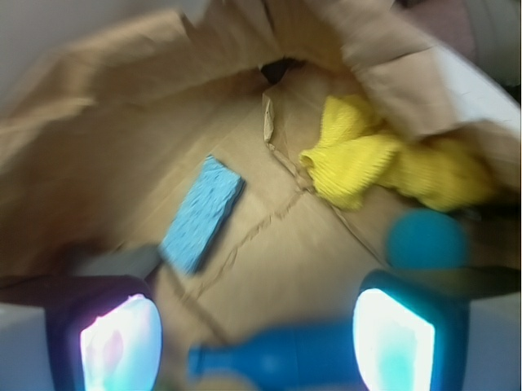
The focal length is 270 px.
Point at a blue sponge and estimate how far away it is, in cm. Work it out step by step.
Pixel: (201, 214)
Endpoints: (174, 265), (227, 169)
Span in the image = √((227 − 174)² + (265 − 169)²) = 110 px
Actual span ≈ 6.6 cm
Depth = focal length × actual span / span in the image = 270 × 6.6 / 110 = 16.2 cm
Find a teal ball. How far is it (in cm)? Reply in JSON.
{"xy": [426, 239], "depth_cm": 13.3}
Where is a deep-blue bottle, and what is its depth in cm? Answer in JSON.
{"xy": [277, 359], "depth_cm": 13.2}
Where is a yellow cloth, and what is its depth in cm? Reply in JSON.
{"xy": [384, 163], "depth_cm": 13.7}
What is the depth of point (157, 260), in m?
0.164
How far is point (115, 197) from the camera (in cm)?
18.0
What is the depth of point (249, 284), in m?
0.169
